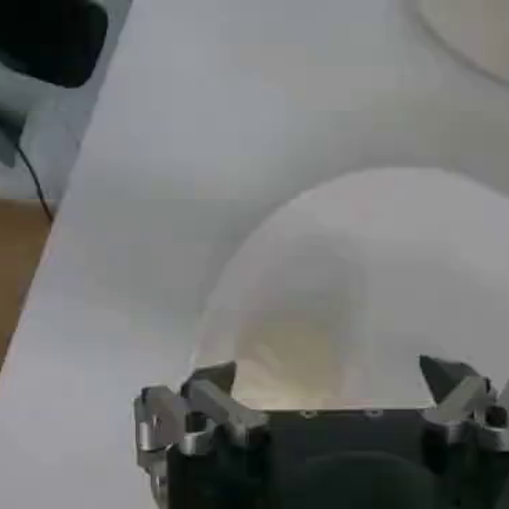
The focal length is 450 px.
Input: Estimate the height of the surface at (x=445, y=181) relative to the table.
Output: The surface at (x=445, y=181) is 2.6 centimeters above the table.
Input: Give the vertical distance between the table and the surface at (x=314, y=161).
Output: Measured up from the table, the surface at (x=314, y=161) is at 0.0 centimeters.
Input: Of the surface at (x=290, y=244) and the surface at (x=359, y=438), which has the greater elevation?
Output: The one that's higher is the surface at (x=359, y=438).
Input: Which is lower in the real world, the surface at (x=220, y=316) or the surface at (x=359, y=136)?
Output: The one that's lower is the surface at (x=359, y=136).
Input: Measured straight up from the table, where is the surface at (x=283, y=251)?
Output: Measured up from the table, the surface at (x=283, y=251) is at 1.7 centimeters.
